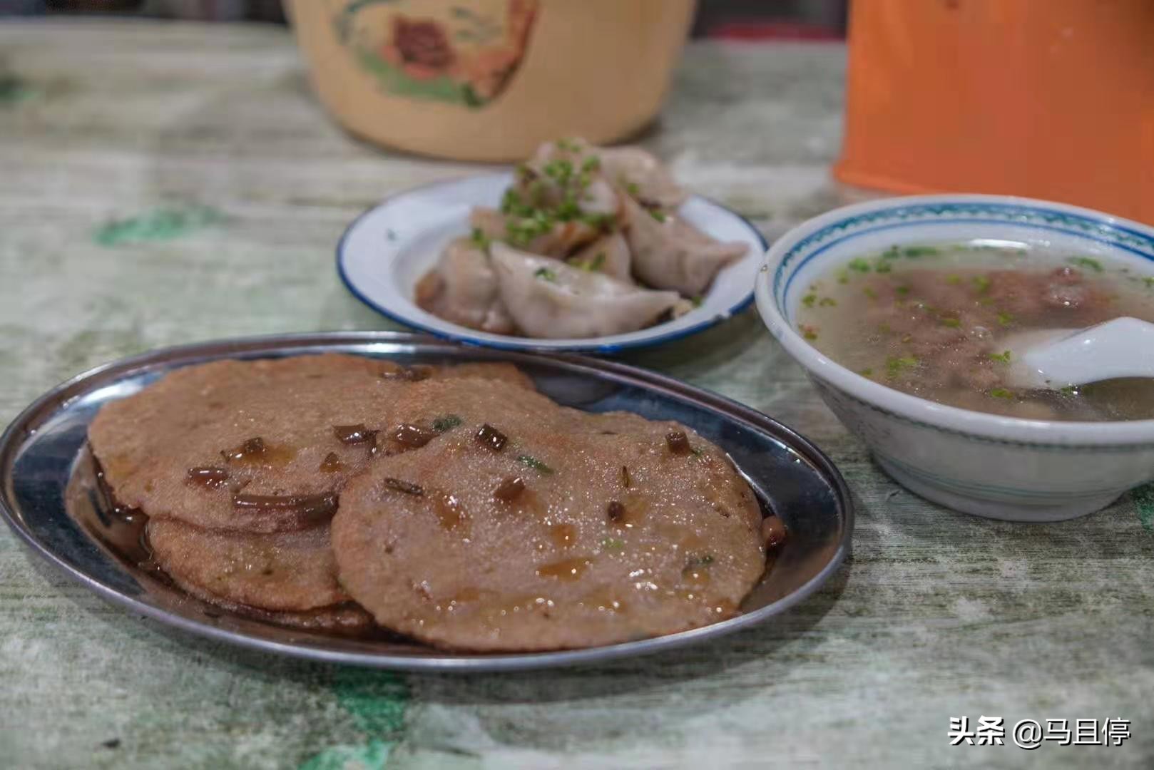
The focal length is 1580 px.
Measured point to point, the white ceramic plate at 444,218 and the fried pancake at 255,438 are 22 cm apart.
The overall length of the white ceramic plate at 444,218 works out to 17 cm.
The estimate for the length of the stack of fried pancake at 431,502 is 19 cm.
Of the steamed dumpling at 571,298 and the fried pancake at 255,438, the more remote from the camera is the steamed dumpling.
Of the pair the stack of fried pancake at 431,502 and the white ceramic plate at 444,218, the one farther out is the white ceramic plate.
